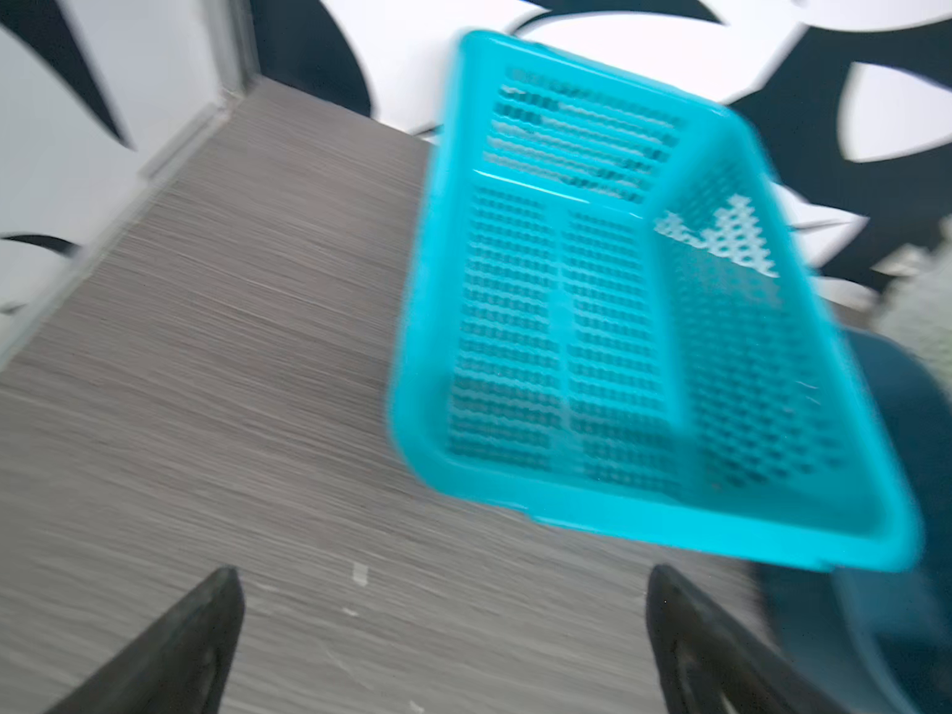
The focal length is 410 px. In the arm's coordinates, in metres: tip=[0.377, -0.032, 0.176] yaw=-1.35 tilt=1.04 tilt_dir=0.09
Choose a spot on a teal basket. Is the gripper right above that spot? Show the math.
Teal basket: pixel (629, 390)
Where the gripper would land: (374, 616)
Error right in the image ~ 0.188 m
Error up in the image ~ 0.145 m
Image right, in the arm's axes = (cos(yaw), sin(yaw)) = (cos(-1.35), sin(-1.35)) = (0.219, -0.976)
Image up, in the arm's axes = (-sin(yaw), cos(yaw)) = (0.976, 0.219)
Move = error right * image right + error up * image up = 0.188 * (0.219, -0.976) + 0.145 * (0.976, 0.219) = (0.183, -0.152) m
New position = tip + move = (0.377, -0.032) + (0.183, -0.152) = (0.560, -0.184) m
Length of the move = sqrt(0.183**2 + (-0.152)**2) = 0.238 m
Lined up (within 0.02 m)? 0.238 >= 0.02, so no
